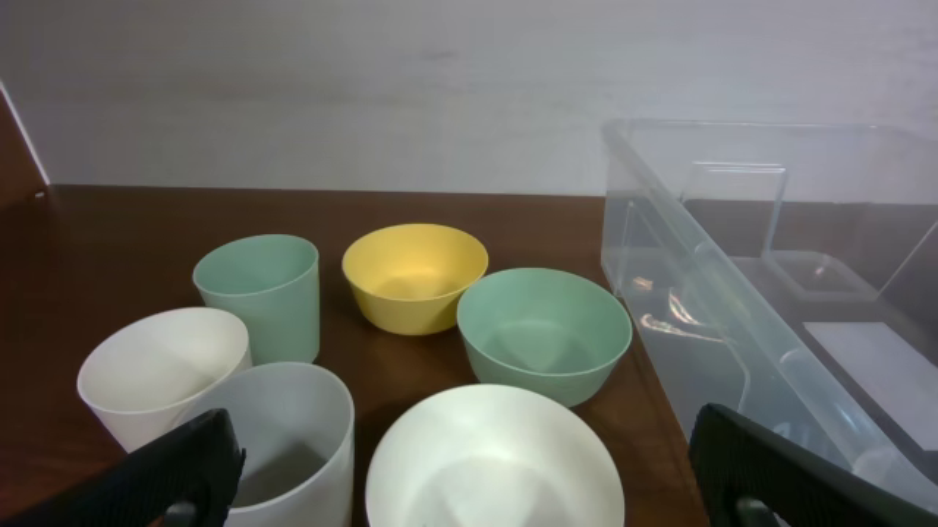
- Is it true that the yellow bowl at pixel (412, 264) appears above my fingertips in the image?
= yes
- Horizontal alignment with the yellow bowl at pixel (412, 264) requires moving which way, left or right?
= left
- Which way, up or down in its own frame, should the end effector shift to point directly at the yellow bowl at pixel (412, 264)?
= down
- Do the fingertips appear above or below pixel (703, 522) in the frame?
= above
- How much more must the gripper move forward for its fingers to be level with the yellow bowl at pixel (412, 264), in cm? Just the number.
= 33.0
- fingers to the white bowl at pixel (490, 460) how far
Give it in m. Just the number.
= 0.196
